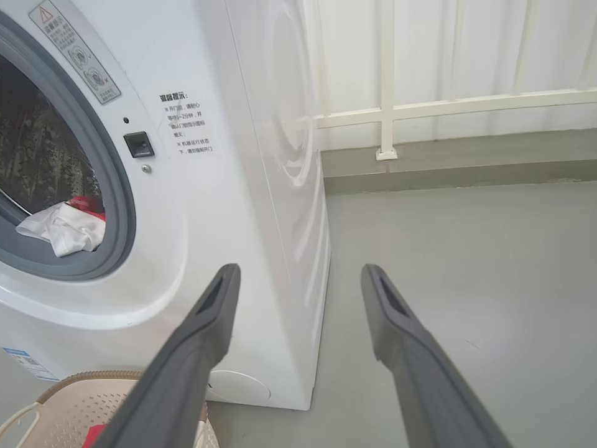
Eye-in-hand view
When the surface at (430, 17) and the surface at (18, 308) are compared by distance to the camera, the closer is the surface at (18, 308).
The surface at (0, 306) appears at a camera distance of 17.8 inches.
From the viewpoint of this photo, the surface at (174, 17) is 8.1 inches away.
In camera coordinates, the surface at (441, 171) has a depth of 42.2 inches.
From the viewpoint of this photo, the surface at (417, 362) is 2.7 inches away.
The distance from the camera to the surface at (222, 287) comes out to 3.6 inches.
